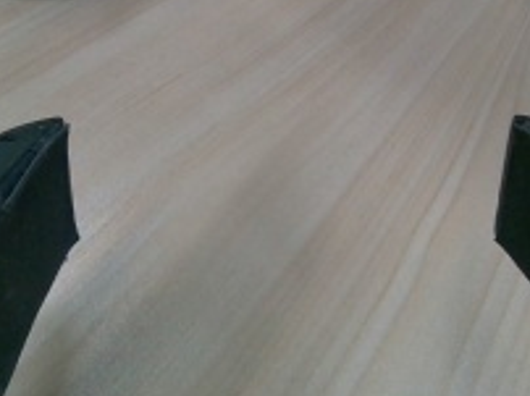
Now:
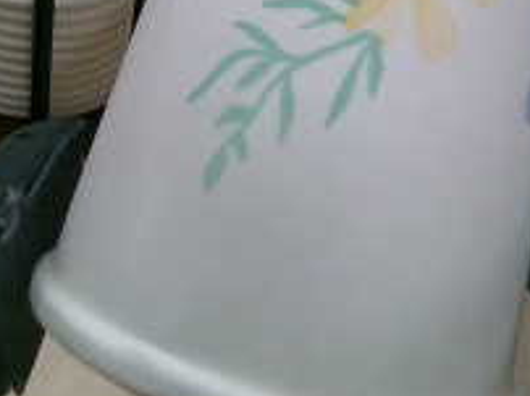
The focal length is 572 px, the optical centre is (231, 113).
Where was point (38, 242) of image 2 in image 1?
on the gripper
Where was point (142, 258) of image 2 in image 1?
out of view
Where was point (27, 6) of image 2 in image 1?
out of view
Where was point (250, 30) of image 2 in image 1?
out of view
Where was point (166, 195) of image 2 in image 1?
out of view
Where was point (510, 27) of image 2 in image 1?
out of view
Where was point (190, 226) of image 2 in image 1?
out of view
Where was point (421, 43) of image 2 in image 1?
out of view
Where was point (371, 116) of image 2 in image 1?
out of view
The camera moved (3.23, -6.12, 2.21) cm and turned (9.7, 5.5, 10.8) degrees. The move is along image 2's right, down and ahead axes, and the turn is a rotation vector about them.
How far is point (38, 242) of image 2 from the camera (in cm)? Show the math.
Match in image 1: it moves with the camera, so can't triangulate
Depth ≈ 7.3 cm
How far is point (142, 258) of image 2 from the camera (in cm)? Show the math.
Match in image 1: out of view, so can't triangulate
Depth ≈ 5.6 cm
